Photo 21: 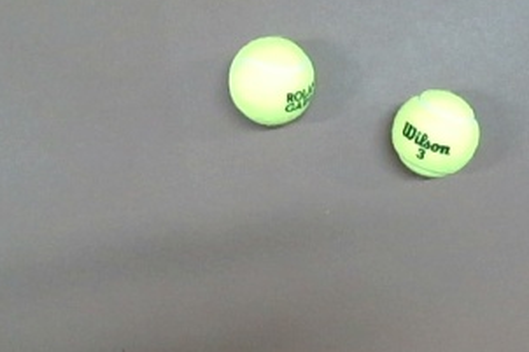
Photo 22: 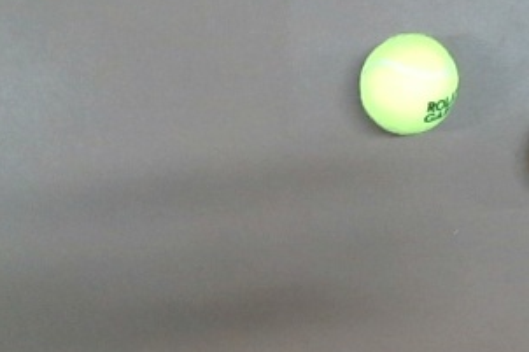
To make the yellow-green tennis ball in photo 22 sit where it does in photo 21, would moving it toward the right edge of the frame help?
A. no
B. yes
A.
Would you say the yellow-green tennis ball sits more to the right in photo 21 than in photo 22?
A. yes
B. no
B.
